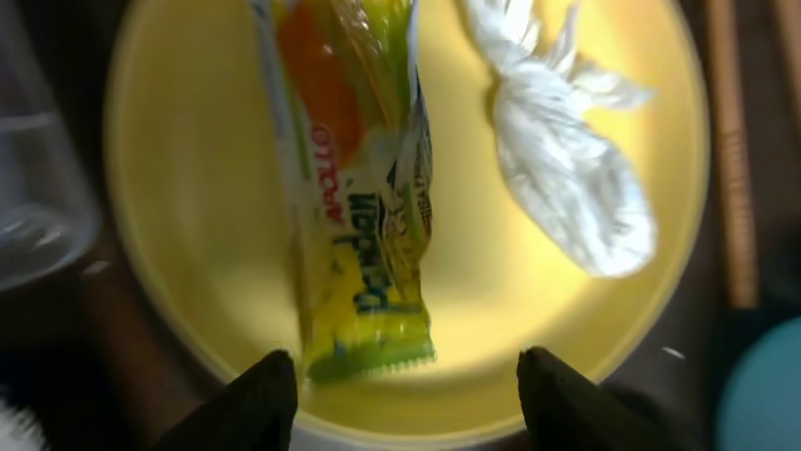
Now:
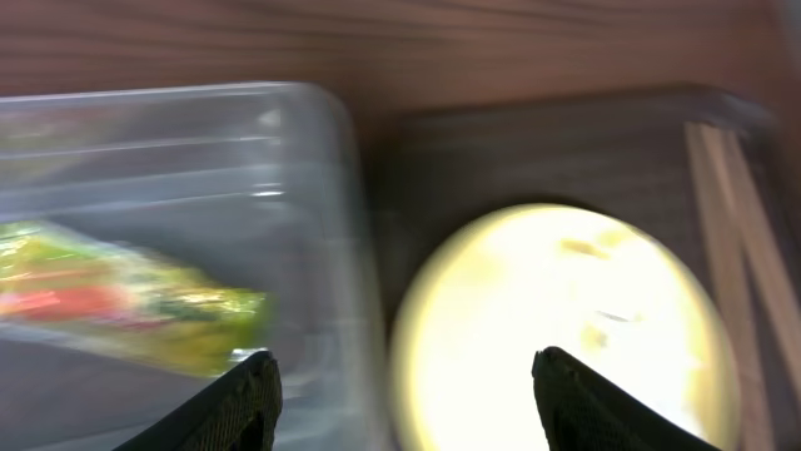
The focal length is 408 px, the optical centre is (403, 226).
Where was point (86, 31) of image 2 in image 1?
out of view
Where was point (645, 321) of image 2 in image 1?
[587, 61]
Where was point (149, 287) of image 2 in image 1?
out of view
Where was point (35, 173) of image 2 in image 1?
out of view
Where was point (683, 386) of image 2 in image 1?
[647, 156]
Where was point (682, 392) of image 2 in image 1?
[645, 166]
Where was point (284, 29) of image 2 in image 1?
out of view
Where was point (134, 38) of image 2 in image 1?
out of view
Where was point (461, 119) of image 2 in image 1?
out of view
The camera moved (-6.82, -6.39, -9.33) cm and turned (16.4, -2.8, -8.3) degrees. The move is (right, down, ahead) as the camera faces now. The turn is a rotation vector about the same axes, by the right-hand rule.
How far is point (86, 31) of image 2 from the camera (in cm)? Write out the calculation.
Match in image 1: out of view, so can't triangulate
Depth by eye: about 23.9 cm
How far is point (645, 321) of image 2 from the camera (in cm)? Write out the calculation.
Match in image 1: (587, 61)
Lens distortion: small
With the camera's turn undone = (587, 61) rotated by (-16.4, 2.8, 8.3) degrees = (612, 211)
Parallax in y = 211 - 321 = -110 px
Pixels from centre = 211 - 226 = -15 px
Depth = (focal length * move down - pixels from centre * move ahead) / parallax = (408 * (-6.39) - (-15) * (-9.33)) / (-110) = (-2607.12 - 139.95) / (-110) = -2747.07 / (-110) = 25.0 cm
